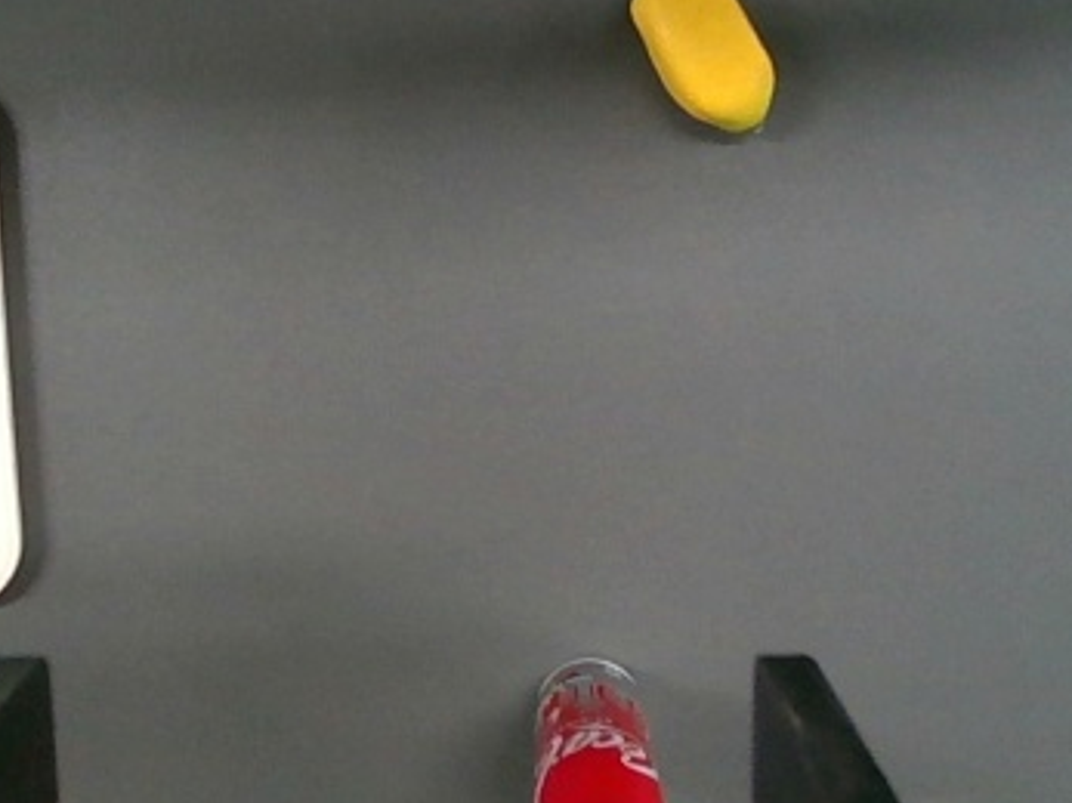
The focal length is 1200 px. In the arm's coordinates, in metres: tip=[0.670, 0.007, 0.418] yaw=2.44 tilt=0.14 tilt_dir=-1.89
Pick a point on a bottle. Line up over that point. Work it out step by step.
Bottle: at (597, 795)
Spot straight below the gripper: (500, 382)
Offset right in the image ≈ 0.038 m
Offset up in the image ≈ -0.146 m
Image right, in the arm's axes = (cos(yaw), sin(yaw)) = (cos(2.44), sin(2.44)) = (-0.764, 0.645)
Image up, in the arm's axes = (-sin(yaw), cos(yaw)) = (-0.645, -0.764)
Move = offset right · image right + offset up · image up = 0.038 · (-0.764, 0.645) + (-0.146) · (-0.645, -0.764) = (0.065, 0.136) m
Goal = tip + move = (0.670, 0.007) + (0.065, 0.136) = (0.735, 0.143) m
Distance to move = √(0.065² + 0.136²) = 0.151 m
Lined up before the move (within 0.02 m)? 0.151 ≥ 0.02, so no
